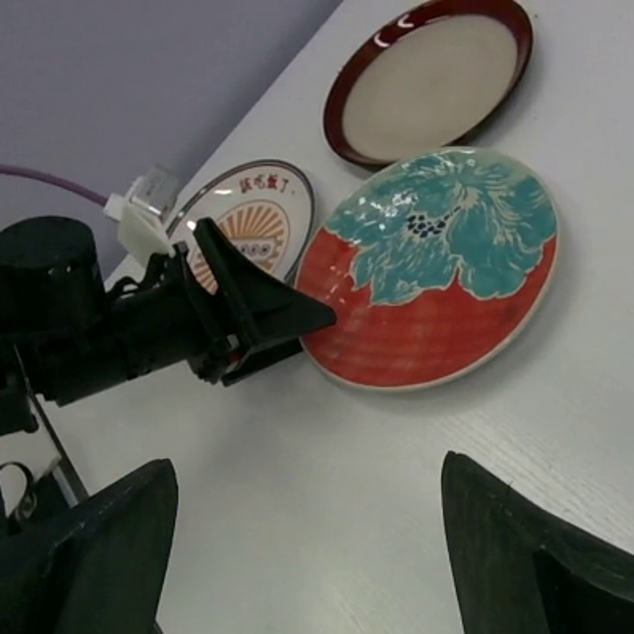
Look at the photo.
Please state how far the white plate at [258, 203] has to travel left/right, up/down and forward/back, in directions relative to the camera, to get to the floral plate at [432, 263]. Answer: Right by 15.1 centimeters / down by 8.9 centimeters / back by 14.4 centimeters.
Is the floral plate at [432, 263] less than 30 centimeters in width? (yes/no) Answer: Yes.
